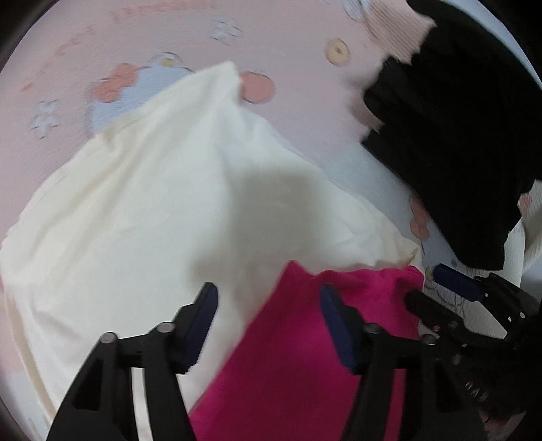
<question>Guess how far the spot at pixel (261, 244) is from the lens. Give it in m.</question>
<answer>0.191 metres</answer>
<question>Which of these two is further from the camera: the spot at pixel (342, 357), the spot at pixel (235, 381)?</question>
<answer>the spot at pixel (235, 381)</answer>
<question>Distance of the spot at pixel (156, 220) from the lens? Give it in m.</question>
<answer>0.192 metres</answer>
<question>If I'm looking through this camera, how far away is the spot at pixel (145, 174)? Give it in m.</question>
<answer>0.202 metres</answer>
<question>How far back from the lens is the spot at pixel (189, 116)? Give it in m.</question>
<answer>0.216 metres</answer>
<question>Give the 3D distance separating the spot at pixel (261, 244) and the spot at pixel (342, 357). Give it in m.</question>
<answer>0.134 metres</answer>
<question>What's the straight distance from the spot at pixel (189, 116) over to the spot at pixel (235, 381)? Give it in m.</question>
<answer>0.281 metres</answer>
